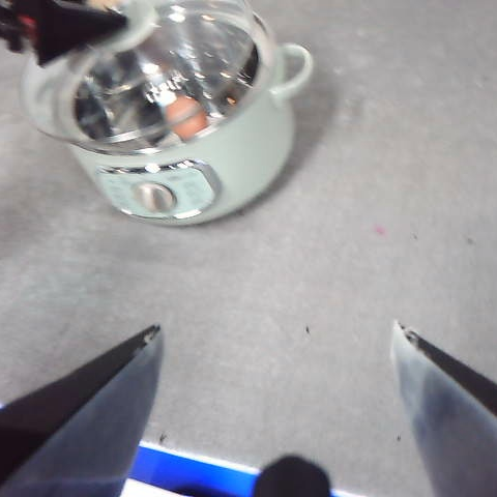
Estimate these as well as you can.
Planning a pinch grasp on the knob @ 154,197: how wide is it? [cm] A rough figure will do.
4
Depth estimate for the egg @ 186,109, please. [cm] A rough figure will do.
54
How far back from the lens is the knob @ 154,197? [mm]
445
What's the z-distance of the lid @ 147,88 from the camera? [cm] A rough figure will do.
53
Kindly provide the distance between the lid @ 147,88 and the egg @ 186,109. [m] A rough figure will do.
0.05
